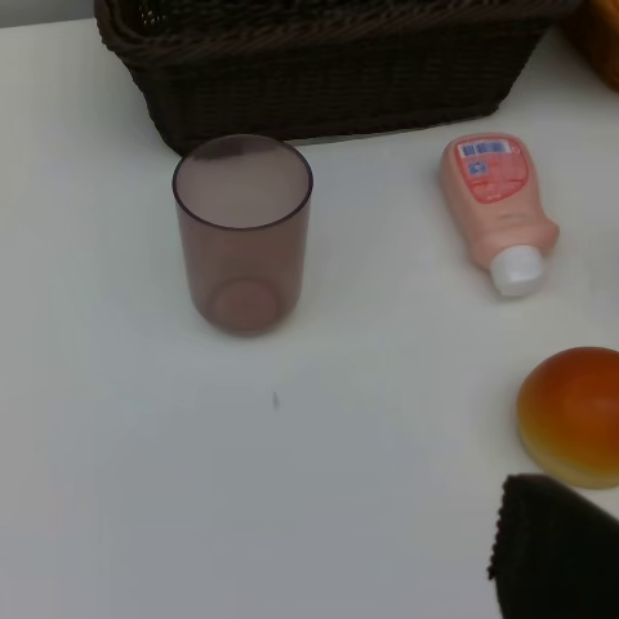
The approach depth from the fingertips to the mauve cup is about 24.2 centimetres.
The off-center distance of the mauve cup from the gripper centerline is 0.9 centimetres to the right.
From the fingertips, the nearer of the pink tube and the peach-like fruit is the peach-like fruit.
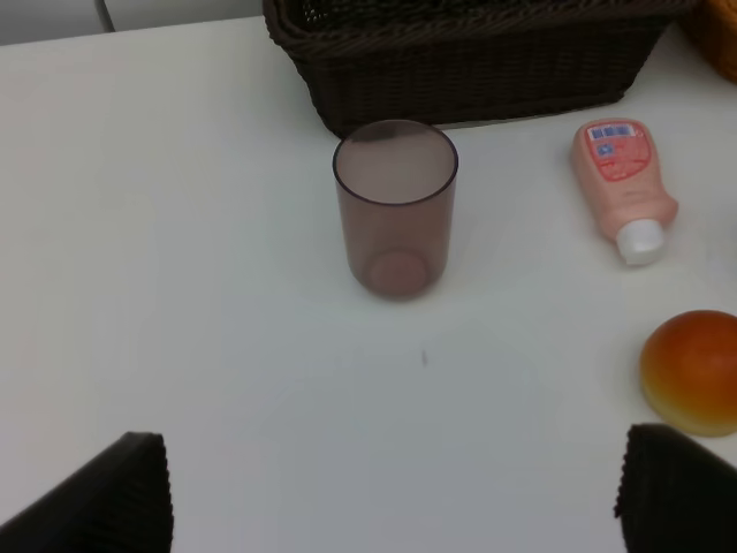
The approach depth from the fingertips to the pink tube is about 32.8 centimetres.
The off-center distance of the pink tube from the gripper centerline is 15.3 centimetres to the right.
